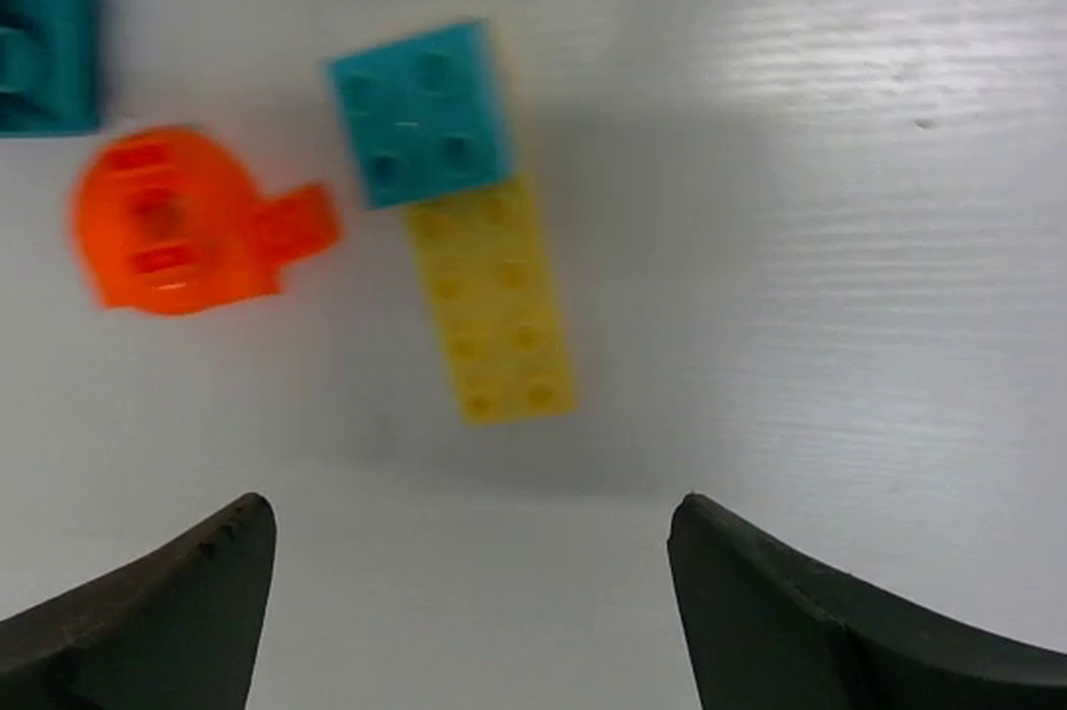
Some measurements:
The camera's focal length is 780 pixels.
> If a robot asked for the leftmost of the orange lego at <179, 234> and the yellow brick at <478, 240> picked the orange lego at <179, 234>, did it make a mistake?
no
> Scanning the image column by column from right to left, which do you reach first, the yellow brick at <478, 240> or the orange lego at <179, 234>?
the yellow brick
